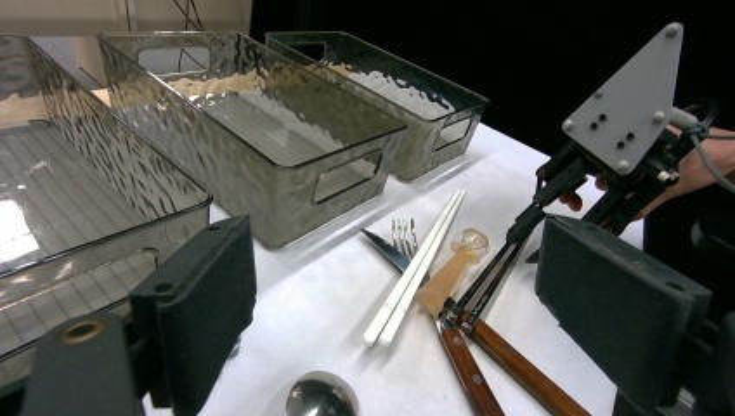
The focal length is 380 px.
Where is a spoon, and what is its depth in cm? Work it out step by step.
Location: (323, 396)
Endpoints: (290, 393), (352, 393)
Size in pixels = 352 - 290 = 62 px
Actual size ~ 3.5 cm
Distance = focal length * actual size / size in pixels = 380 * 3.5 / 62 = 21.5 cm
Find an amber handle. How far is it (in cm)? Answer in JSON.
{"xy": [453, 337], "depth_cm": 25.2}
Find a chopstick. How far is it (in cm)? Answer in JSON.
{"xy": [389, 316], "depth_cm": 24.3}
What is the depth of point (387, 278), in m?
0.294
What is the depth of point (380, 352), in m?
0.240
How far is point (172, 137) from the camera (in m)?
0.317
